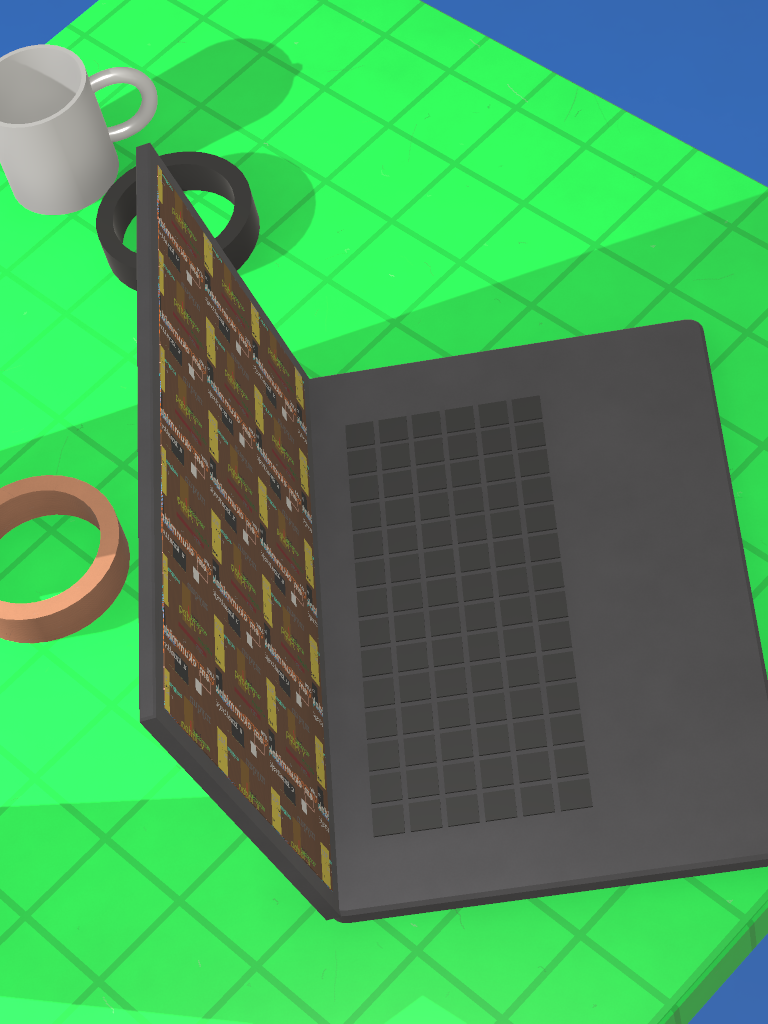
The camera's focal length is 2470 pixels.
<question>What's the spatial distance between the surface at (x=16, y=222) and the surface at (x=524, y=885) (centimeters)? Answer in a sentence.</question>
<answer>My estimate is 58 centimetres.</answer>
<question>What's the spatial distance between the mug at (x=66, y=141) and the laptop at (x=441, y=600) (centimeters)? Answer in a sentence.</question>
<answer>My estimate is 40 centimetres.</answer>
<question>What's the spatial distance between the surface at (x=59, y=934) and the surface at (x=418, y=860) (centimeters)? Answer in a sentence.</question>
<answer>My estimate is 19 centimetres.</answer>
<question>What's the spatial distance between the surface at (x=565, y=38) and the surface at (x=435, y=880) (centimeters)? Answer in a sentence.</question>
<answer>My estimate is 146 centimetres.</answer>
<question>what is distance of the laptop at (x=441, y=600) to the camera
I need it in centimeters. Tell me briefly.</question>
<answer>About 132 centimetres from the camera.</answer>
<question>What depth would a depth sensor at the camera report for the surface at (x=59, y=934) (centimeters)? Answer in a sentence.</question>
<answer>That's 125 centimetres.</answer>
